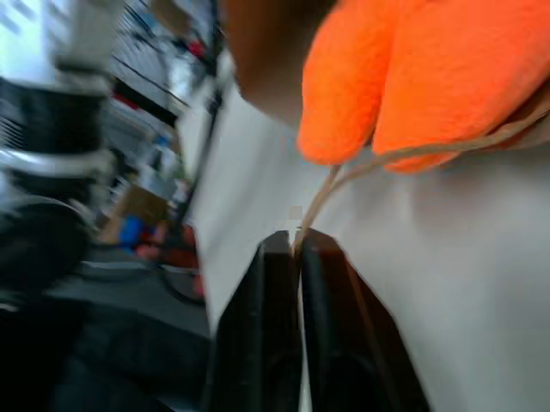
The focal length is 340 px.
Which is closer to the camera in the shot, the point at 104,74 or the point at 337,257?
the point at 337,257

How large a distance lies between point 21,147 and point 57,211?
0.05 meters

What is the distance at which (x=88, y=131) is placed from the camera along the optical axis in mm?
219

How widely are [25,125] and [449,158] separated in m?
0.22

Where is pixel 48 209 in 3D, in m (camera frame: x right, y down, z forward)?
(-0.150, 0.003, 0.226)

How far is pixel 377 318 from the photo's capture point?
0.06m

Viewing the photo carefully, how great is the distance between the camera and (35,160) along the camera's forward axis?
8.24 inches

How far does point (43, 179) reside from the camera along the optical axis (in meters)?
0.22

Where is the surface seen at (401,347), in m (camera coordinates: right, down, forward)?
(0.025, 0.027, 0.064)

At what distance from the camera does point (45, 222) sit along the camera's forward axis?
0.736ft

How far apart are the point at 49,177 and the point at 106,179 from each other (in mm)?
40

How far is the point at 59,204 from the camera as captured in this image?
23.0cm

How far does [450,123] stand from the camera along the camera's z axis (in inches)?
3.54

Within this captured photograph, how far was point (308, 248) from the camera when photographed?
80 mm

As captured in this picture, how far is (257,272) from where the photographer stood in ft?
0.23

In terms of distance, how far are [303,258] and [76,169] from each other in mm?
204

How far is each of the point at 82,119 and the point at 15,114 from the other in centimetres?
3.4

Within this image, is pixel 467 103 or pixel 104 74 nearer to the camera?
pixel 467 103

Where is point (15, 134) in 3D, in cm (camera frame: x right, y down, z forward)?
(-15.1, -4.2, 19.9)
